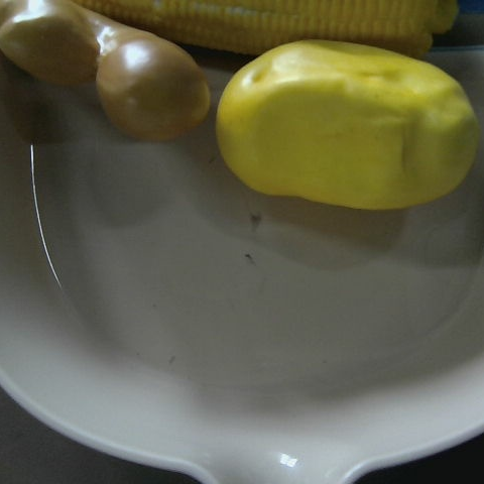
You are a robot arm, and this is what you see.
Prompt: In the camera image, which way does the gripper travel when it goes straight from the lemon-like fruit at pixel (337, 123) over to the long corn cob: right or left?
[A] right
[B] left
Response: B

Prompt: In 'from the camera, the long corn cob is on the ___ of the lemon-like fruit at pixel (337, 123)', which option is incorrect, right or left?
[A] right
[B] left
Response: A

Prompt: Reading the picture as a north-up map, is the lemon-like fruit at pixel (337, 123) further south than the long corn cob?
[A] no
[B] yes
Response: B

